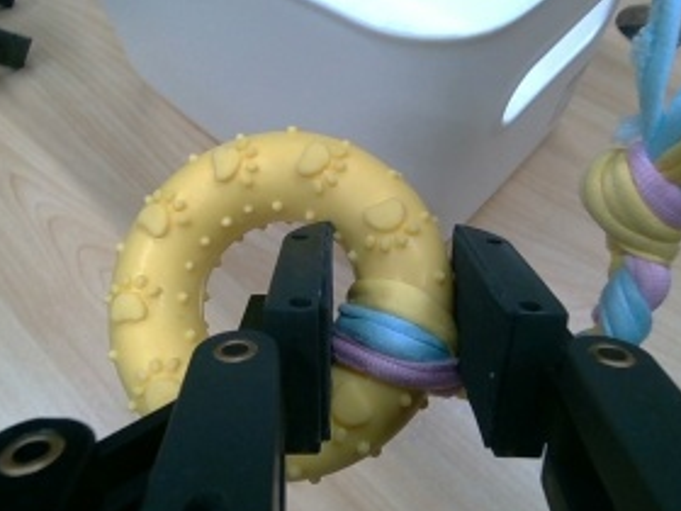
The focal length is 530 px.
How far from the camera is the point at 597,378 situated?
0.216 feet

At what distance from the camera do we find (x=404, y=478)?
22.8cm

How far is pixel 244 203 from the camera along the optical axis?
10.6 centimetres

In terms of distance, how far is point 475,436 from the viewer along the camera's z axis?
0.235m

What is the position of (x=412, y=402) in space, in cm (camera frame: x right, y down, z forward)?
(1.3, 2.6, 9.4)

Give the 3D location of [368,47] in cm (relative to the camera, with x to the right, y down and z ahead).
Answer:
(0.8, -6.3, 15.9)

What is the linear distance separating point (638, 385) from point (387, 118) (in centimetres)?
13.6

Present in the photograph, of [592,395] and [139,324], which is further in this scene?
[139,324]

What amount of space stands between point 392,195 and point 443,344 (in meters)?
0.030

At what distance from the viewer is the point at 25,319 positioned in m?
0.272

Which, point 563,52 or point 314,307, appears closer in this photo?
point 314,307

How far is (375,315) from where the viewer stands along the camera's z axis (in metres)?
0.094

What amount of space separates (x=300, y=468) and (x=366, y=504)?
14.7 centimetres

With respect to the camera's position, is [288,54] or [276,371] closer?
[276,371]

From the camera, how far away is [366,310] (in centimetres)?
9.4

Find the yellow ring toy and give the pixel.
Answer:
(261,261)

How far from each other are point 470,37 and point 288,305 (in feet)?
0.364

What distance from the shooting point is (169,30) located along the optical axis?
0.248 m
